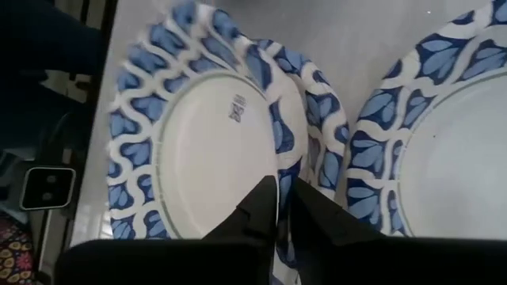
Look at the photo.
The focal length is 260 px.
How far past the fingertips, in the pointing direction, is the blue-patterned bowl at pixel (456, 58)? About 0.046 m.
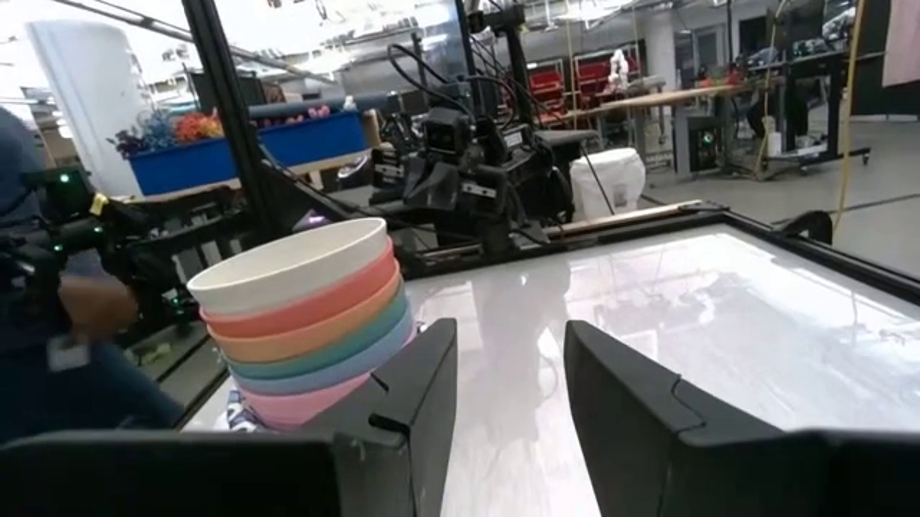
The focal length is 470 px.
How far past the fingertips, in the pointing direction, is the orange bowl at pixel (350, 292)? About 0.186 m.
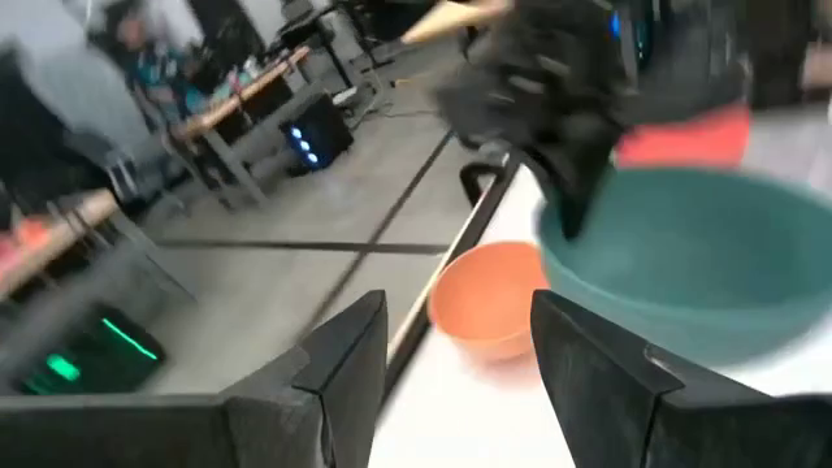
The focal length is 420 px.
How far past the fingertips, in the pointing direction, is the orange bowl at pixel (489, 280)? About 0.386 m.
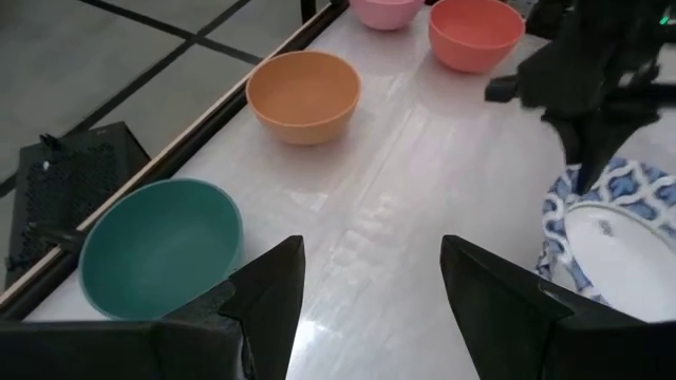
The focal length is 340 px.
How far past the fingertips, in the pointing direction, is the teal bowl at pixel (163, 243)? About 0.244 m.
